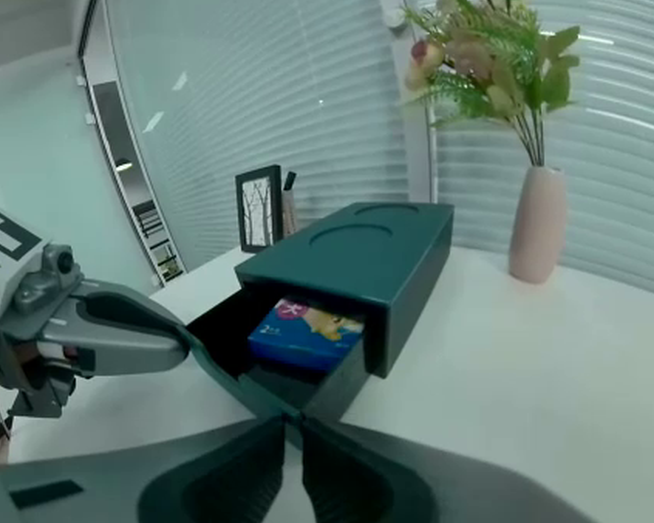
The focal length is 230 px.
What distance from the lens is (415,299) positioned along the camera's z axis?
0.571ft

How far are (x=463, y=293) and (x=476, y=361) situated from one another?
9.7 cm

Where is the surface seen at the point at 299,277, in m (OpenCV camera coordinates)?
(-0.021, 0.012, 0.172)

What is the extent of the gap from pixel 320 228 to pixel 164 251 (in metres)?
2.318

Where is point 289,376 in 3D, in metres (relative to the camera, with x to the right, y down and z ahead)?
(-0.027, 0.086, 0.158)

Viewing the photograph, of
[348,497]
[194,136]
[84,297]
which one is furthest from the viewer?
[194,136]

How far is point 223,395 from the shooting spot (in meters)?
0.154

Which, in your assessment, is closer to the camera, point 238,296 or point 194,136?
point 238,296

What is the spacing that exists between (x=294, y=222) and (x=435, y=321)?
33.9 cm

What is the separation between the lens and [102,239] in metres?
1.316

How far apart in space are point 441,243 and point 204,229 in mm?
815

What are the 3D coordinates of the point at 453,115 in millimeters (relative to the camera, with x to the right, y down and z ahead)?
(136, -159, 225)

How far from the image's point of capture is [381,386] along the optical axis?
0.496 feet

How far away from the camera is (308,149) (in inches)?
17.86

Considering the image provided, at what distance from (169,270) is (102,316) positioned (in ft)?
7.590

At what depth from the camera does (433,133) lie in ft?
1.037

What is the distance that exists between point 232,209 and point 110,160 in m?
1.613

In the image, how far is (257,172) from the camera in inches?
16.03

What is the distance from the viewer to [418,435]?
11.4 centimetres

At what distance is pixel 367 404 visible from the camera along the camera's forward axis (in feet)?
0.456

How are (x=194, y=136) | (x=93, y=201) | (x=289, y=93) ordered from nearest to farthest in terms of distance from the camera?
(x=289, y=93), (x=194, y=136), (x=93, y=201)

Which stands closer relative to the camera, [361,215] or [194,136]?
[361,215]

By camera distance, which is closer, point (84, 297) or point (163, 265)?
point (84, 297)
